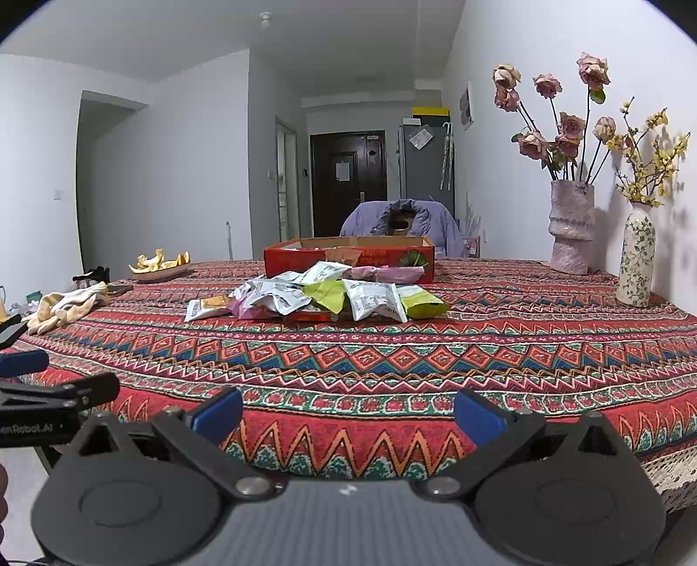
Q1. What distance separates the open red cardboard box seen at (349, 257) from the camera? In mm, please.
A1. Approximately 546 mm

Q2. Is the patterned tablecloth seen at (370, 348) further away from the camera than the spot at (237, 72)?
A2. No

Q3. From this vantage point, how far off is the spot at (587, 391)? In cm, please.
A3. Approximately 21.6 cm

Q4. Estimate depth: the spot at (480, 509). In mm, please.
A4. Approximately 46 mm

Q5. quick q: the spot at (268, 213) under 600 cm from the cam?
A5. Yes

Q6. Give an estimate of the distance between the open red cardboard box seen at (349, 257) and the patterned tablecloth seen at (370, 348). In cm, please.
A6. Approximately 25.7 cm

